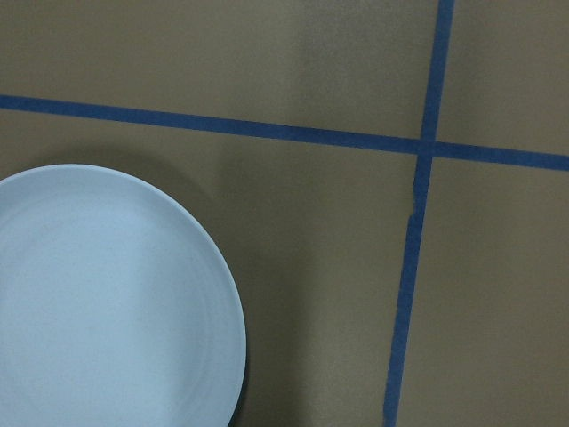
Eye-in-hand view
- The spot at (492, 347) is how far from the spot at (41, 71) (inches)? Round it. Say it as you would aloud.
- fourteen inches
- What's the camera's distance to the spot at (492, 347) (inches)? Round it. Say it as you would aloud.
- eleven inches
- Depth to the spot at (94, 73), please. I need it in inches. Round it. Say it as you would aloud.
- eleven inches
- what depth is the spot at (391, 254) at
I need it in inches. Round it. Say it as you would aloud.
- eleven inches
- Guess how far the spot at (117, 70) is from the lens. I need it in inches. Round it. Say it as you would aloud.
- eleven inches
